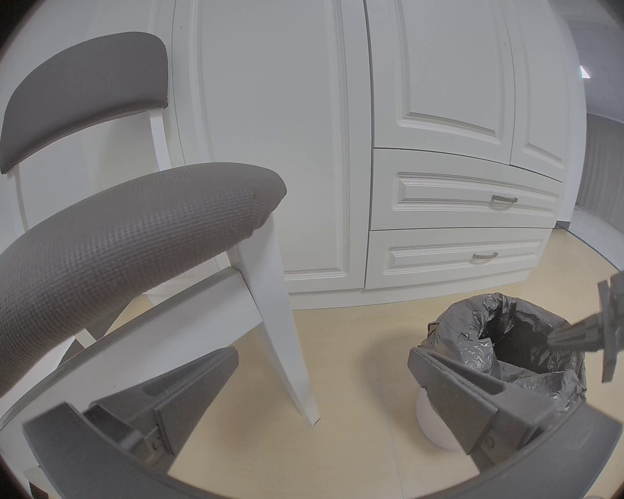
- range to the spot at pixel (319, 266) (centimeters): 48.4
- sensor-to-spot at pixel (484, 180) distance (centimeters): 34.6
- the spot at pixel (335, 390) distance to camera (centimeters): 35.2
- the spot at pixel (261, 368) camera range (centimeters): 41.0
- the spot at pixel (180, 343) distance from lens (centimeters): 7.9
